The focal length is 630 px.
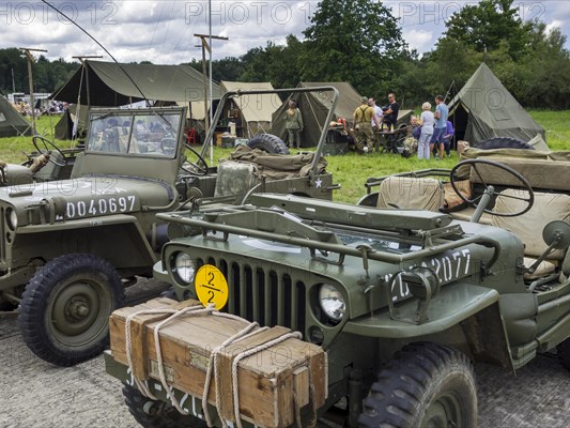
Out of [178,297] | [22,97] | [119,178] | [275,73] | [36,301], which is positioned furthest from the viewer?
[22,97]

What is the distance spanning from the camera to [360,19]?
1458 inches

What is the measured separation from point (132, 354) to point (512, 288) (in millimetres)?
2090

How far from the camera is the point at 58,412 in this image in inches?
154

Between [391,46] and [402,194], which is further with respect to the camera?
[391,46]

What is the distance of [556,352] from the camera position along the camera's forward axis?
4563mm

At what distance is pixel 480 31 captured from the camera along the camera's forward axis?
45.0 meters

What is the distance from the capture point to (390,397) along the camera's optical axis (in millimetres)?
2540

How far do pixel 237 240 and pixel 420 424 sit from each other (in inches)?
49.6

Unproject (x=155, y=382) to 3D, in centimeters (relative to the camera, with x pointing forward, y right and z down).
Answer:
(285, -58, 76)

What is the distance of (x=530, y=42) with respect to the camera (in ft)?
160

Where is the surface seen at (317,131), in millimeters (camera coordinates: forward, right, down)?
(18384, 938, -2423)

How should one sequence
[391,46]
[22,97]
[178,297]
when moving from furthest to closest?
1. [22,97]
2. [391,46]
3. [178,297]

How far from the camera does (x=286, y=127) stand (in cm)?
1811

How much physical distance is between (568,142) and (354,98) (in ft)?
21.4

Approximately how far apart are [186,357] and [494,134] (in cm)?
1499

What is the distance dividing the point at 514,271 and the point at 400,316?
47.8 inches

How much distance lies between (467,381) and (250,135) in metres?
17.3

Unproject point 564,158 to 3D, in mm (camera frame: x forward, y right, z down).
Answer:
(5119, 2279, -450)

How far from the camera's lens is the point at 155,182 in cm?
576

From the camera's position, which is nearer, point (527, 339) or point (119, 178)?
point (527, 339)

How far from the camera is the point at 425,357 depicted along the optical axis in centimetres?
268

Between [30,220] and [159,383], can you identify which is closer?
[159,383]
